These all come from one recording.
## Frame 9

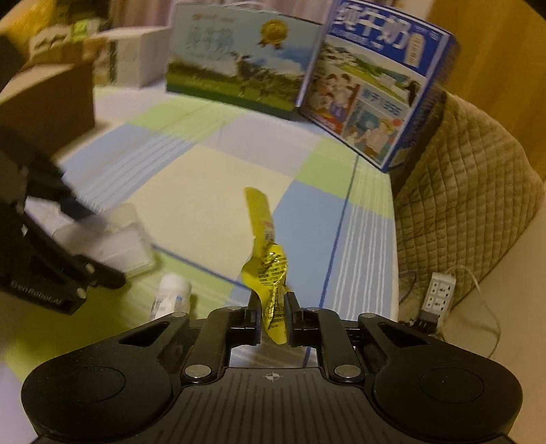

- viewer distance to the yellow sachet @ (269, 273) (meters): 0.15
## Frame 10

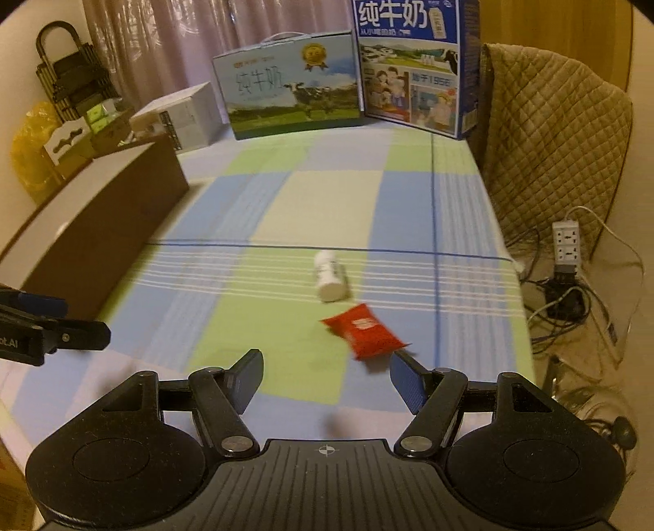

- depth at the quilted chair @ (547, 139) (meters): 0.48
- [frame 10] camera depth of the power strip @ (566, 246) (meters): 0.58
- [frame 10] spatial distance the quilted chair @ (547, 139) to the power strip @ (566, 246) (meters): 0.27
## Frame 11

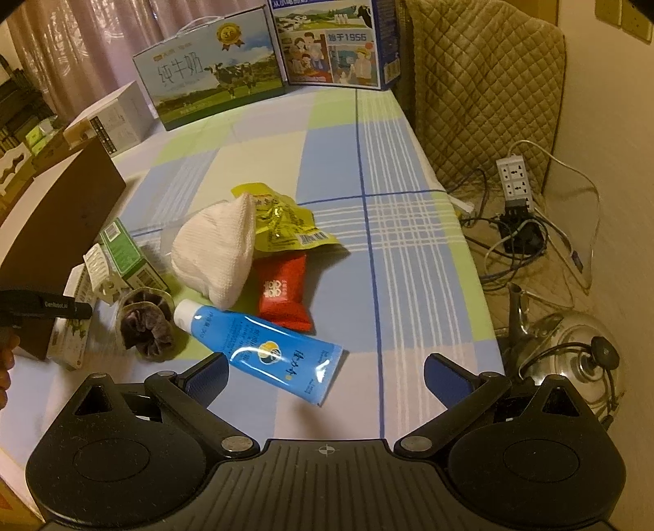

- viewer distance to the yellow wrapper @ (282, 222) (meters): 0.27
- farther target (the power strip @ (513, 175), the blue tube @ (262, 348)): power strip
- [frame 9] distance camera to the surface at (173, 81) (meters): 0.42
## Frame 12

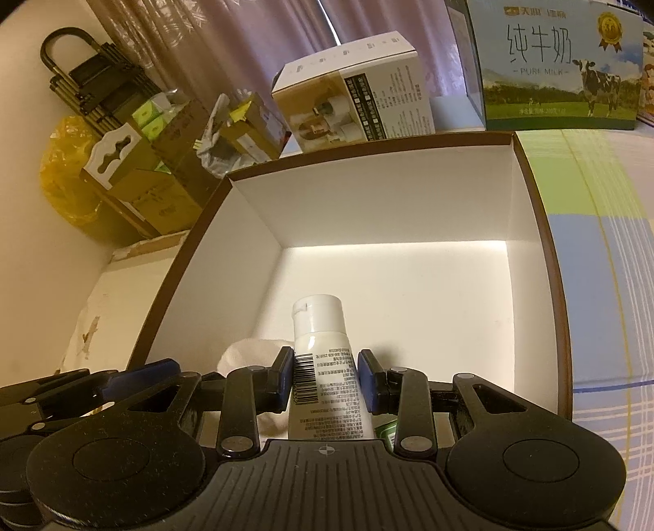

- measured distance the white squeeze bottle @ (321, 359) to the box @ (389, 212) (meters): 0.17
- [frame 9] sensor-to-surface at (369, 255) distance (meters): 0.27
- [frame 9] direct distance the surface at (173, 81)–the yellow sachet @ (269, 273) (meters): 0.48
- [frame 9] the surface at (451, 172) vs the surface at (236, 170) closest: surface at (236, 170)
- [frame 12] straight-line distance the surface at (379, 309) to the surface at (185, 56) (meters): 1.61
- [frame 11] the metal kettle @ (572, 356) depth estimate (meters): 0.31
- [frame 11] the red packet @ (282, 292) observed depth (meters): 0.23
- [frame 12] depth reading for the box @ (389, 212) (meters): 0.26
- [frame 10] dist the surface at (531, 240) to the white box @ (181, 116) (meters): 0.91
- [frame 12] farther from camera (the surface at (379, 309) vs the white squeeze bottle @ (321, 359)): surface at (379, 309)
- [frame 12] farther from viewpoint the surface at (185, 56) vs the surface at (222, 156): surface at (185, 56)
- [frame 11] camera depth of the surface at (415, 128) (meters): 0.62
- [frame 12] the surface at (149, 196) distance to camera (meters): 0.89
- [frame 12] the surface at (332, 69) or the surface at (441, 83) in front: surface at (332, 69)
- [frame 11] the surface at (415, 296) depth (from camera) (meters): 0.24
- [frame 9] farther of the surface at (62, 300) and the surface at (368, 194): surface at (368, 194)
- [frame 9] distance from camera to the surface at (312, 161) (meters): 0.37
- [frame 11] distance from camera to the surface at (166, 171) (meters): 0.44
